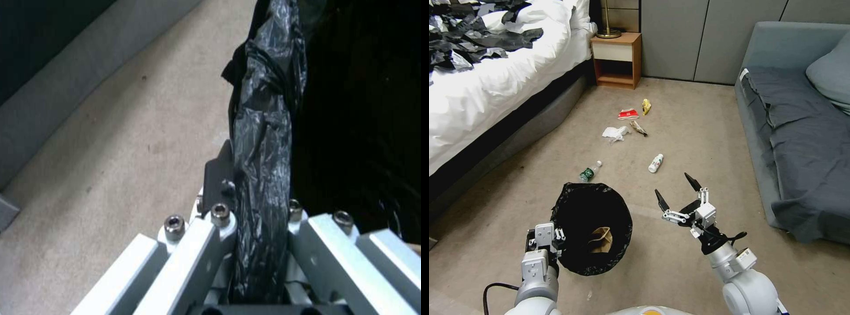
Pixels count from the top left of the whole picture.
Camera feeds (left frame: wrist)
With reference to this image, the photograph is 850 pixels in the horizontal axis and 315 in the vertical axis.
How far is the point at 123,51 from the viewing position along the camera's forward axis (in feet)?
2.665

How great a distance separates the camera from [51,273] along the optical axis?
0.446 m

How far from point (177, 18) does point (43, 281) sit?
81.7cm

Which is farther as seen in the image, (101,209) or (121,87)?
(121,87)

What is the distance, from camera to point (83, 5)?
1.975 feet

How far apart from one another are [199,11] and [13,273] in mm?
878

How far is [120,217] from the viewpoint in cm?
48.7

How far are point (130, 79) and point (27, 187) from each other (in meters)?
0.384

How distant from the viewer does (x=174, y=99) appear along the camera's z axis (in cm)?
67.3

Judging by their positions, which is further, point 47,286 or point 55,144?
point 55,144

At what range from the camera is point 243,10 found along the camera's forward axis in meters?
0.871

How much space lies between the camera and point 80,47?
0.679 metres

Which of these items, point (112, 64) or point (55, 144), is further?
point (112, 64)

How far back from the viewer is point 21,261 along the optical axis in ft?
1.552

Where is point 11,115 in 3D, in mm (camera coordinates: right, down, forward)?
(-533, -85, 592)

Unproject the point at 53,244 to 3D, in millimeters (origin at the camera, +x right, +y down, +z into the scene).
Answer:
(-342, 142, 482)

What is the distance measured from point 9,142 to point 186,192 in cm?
53.0

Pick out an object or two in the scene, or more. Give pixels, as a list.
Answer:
- folded black bag (262, 144)
